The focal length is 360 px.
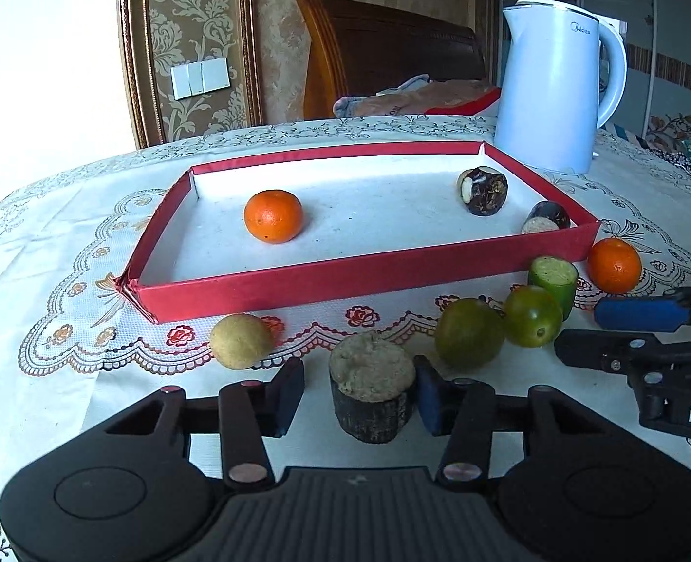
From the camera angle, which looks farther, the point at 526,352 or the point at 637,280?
the point at 637,280

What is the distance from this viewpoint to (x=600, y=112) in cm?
40.5

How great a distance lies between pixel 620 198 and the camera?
0.340 meters

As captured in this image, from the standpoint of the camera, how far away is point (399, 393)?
0.124m

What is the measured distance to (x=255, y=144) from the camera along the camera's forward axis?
0.498m

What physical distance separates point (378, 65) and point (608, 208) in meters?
1.249

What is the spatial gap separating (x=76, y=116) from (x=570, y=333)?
38.15 inches

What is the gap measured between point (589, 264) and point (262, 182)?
299 mm

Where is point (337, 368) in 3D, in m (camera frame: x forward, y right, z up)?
(0.136, -0.003, -0.033)

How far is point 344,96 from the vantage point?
3.746 ft

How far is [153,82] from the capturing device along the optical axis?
708 mm

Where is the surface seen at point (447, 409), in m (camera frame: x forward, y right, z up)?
(0.097, 0.029, -0.037)

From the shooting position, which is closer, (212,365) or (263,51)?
(212,365)

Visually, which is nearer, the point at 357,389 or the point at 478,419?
the point at 478,419

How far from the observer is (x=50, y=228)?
0.329 metres

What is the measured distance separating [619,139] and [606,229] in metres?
0.607

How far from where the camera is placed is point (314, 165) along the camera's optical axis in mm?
350

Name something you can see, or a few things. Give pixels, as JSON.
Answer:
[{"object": "tablecloth", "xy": [43, 392]}]
